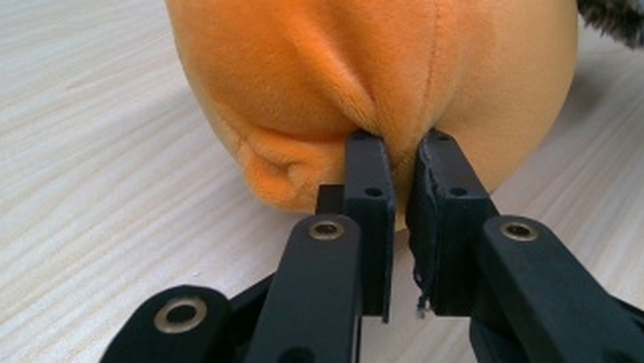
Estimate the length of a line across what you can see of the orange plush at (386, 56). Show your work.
True size ~ 10.3 cm
Endpoints: (179, 56), (574, 56)
Size in the image = 574 - 179 = 395 px
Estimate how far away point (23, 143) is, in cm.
18.8
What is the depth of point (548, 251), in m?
0.065
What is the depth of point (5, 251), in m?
0.148
